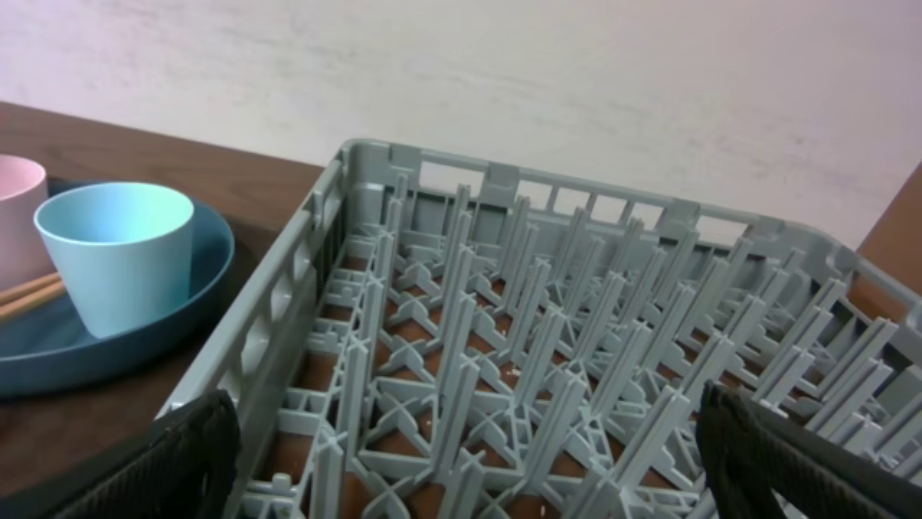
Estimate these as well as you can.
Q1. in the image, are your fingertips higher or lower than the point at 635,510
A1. Higher.

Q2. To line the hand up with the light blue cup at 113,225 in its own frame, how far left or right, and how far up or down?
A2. 21.8 cm left, then 3.2 cm down.

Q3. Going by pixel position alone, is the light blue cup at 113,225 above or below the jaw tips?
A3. Above.

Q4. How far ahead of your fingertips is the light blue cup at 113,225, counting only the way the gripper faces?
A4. About 20.0 cm.

